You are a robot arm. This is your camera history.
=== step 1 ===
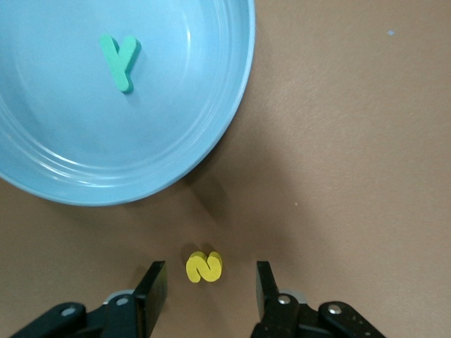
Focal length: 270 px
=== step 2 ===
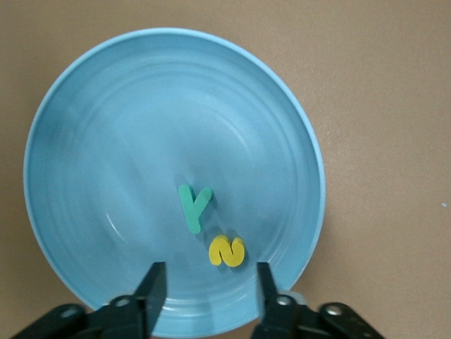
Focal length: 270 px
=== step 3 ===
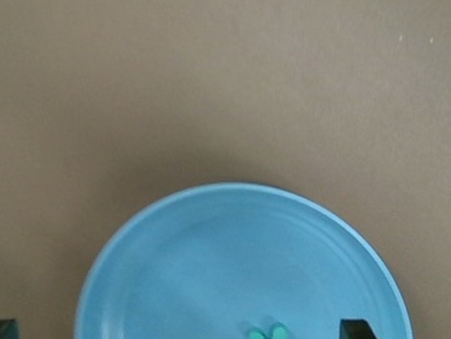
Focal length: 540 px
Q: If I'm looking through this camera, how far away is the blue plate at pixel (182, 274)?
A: Around 341 mm
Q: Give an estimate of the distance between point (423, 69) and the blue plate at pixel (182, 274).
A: Around 191 mm
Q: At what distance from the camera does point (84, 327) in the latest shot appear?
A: Around 334 mm
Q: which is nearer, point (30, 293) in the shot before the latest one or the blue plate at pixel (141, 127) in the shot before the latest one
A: The blue plate at pixel (141, 127) in the shot before the latest one
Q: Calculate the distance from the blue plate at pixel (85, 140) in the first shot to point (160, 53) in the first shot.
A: Around 76 mm
